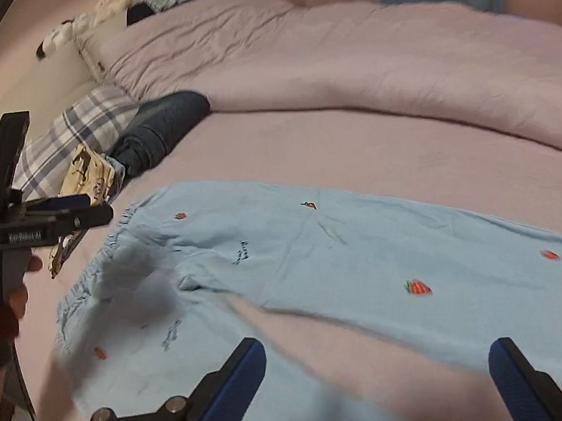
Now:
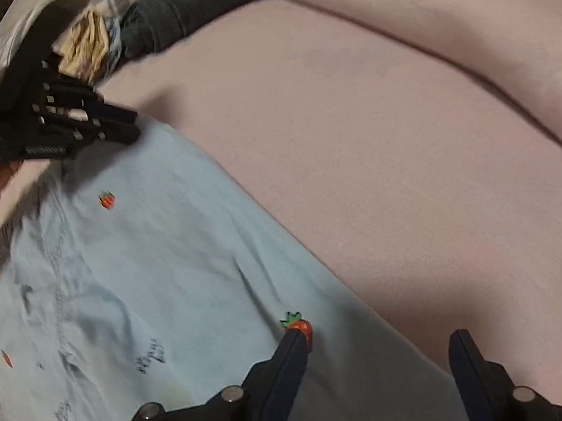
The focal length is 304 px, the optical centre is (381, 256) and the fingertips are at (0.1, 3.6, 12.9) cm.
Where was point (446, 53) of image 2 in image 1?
[329, 104]
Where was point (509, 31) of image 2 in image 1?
[352, 74]
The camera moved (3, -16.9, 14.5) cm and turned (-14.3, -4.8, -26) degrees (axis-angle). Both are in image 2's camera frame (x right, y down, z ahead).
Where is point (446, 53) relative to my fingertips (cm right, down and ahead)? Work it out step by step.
Same point in image 1: (329, 104)
Lens distortion: too large to triangulate
Estimated depth ~ 24.0 cm
Right of the camera ~ 6.3 cm
Down from the camera ~ -19.6 cm
From the fingertips = (right, down, depth) - fingertips = (6.3, -19.6, 24.0) - (0.1, 3.6, 12.9) = (6.2, -23.2, 11.1) cm
Would the fingertips close on that exact spot? no
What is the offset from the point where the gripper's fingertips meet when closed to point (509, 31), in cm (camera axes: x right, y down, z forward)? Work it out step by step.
Same point in image 1: (352, 74)
Lens distortion: too large to triangulate
Estimated depth ~ 18.8 cm
Right of the camera ~ 11.0 cm
Down from the camera ~ -19.2 cm
From the fingertips = (right, down, depth) - fingertips = (11.0, -19.2, 18.8) - (0.1, 3.6, 12.9) = (10.9, -22.8, 5.9) cm
Would the fingertips close on that exact spot? no
